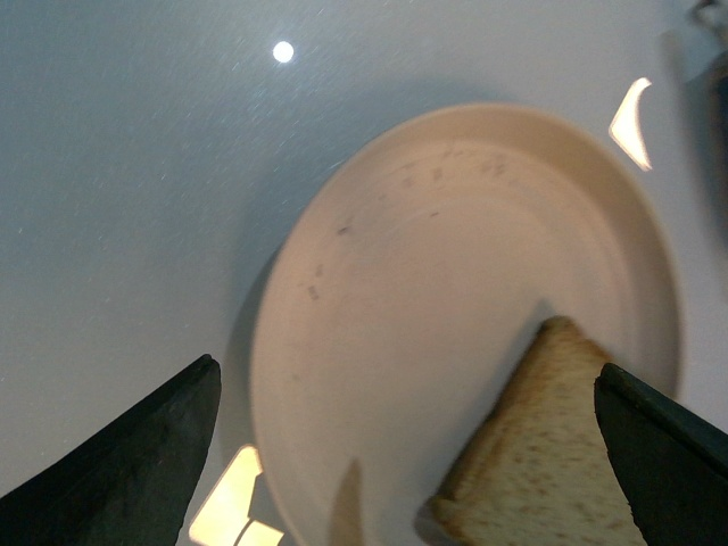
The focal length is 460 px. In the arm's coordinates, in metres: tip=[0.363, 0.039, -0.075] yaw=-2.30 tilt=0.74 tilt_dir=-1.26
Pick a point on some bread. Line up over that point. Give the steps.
Bread: pixel (531, 480)
Going straight down, the gripper lands at: (290, 350)
Error right in the picture ≈ 0.099 m
Error up in the picture ≈ -0.054 m
Picture right, in the arm's axes = (cos(yaw), sin(yaw)) = (cos(-2.30), sin(-2.30)) = (-0.666, -0.746)
Picture up, in the arm's axes = (-sin(yaw), cos(yaw)) = (0.746, -0.666)
Move = error right × picture right + error up × picture up = 0.099 × (-0.666, -0.746) + (-0.054) × (0.746, -0.666) = (-0.106, -0.038) m
Goal = tip + move = (0.363, 0.039) + (-0.106, -0.038) = (0.257, 0.001) m
Length of the move = √((-0.106)² + (-0.038)²) = 0.113 m
Lined up to begin with (within 0.02 m)? 0.113 ≥ 0.02, so no
